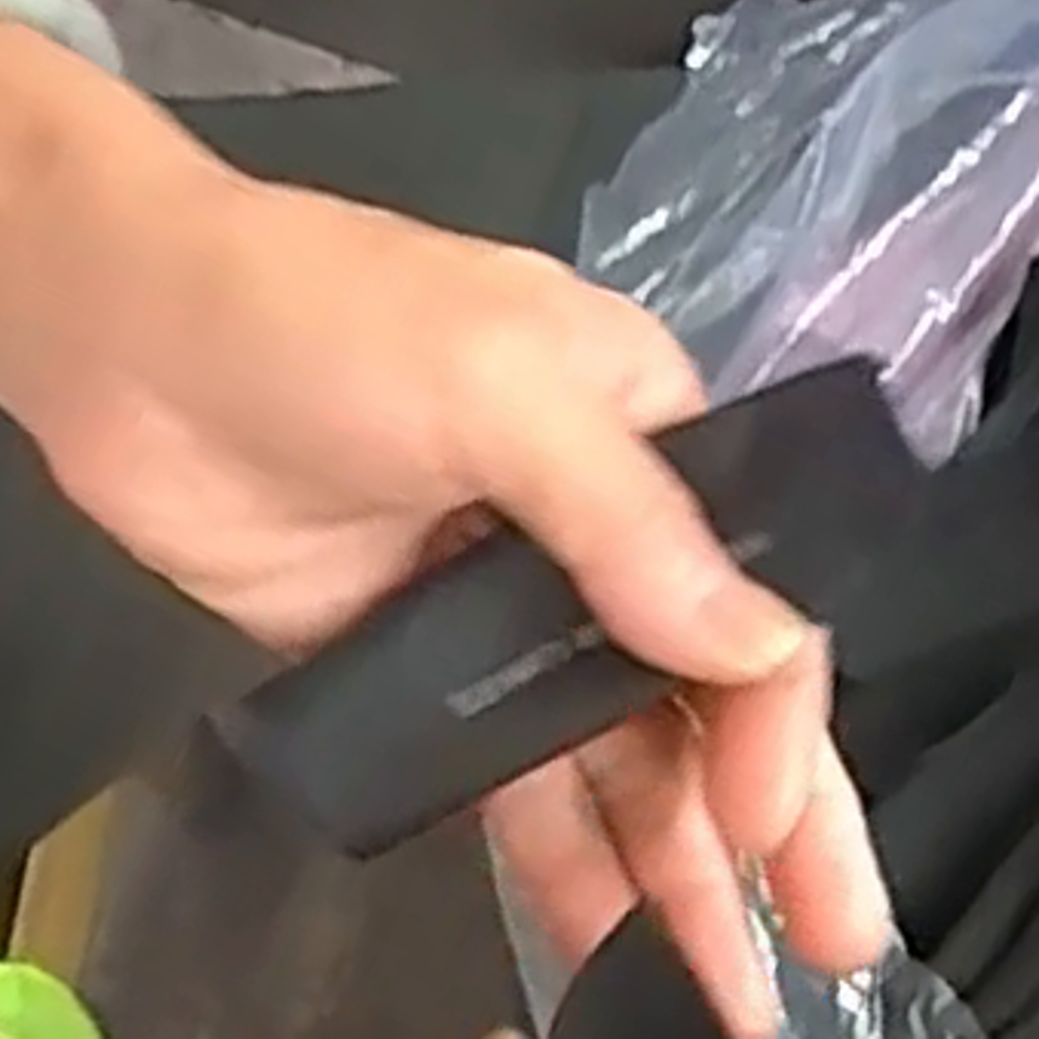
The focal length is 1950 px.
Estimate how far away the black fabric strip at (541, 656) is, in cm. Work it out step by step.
Edges: (251, 778), (901, 431)
Real size ≈ 10.9 cm
Apparent size = √((901 − 251)² + (778 − 431)²) = 737 px
Distance from the camera = focal length × real size ÷ apparent size = 1950 × 10.9 ÷ 737 = 28.8 cm
